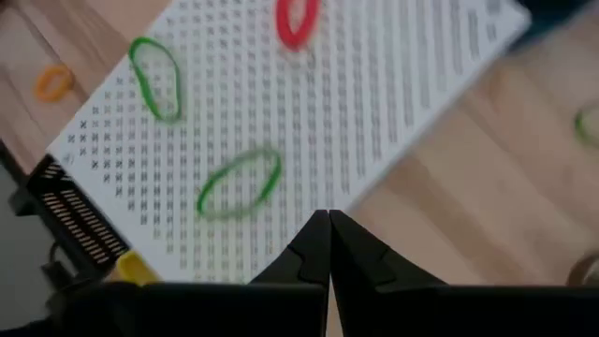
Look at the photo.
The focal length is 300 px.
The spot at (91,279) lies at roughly 38 cm from the camera.
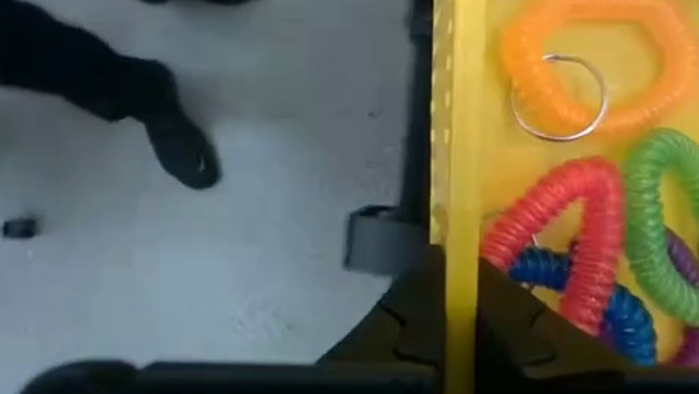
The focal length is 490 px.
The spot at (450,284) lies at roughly 7 cm from the camera.
